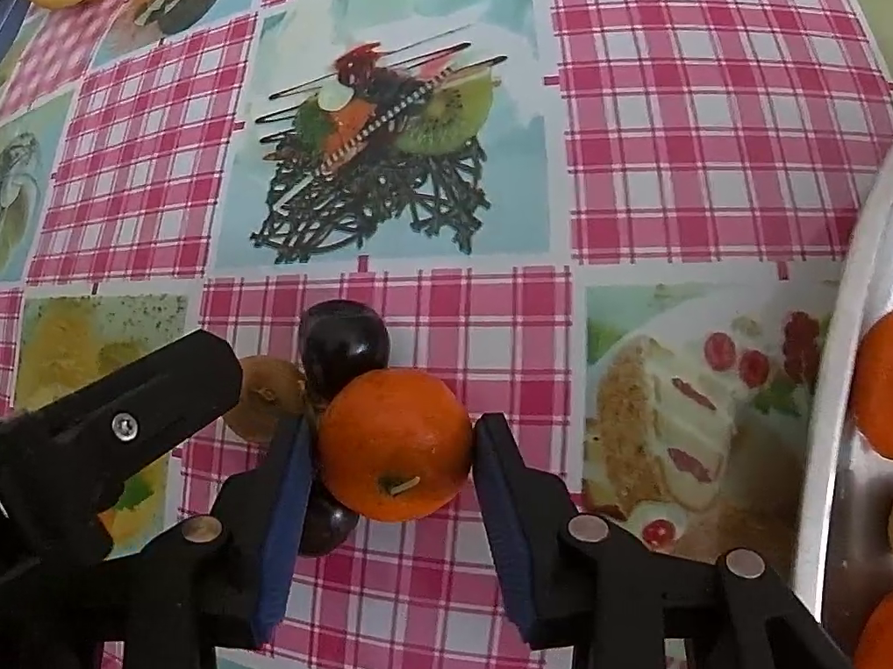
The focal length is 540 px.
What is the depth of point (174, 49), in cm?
23.3
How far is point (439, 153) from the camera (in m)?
0.17
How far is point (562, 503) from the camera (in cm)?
8.7
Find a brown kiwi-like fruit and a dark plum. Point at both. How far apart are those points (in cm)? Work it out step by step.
Brown kiwi-like fruit: at (275, 390), depth ≈ 14.0 cm
Dark plum: at (343, 338), depth ≈ 13.6 cm
Gap in the image plane ≈ 2.4 cm
Depth gap = 14.0 - 13.6 = 0.4 cm
Total distance = √(gap in the image plane² + depth gap²) = √(2.4² + 0.4²) = 2.4 cm
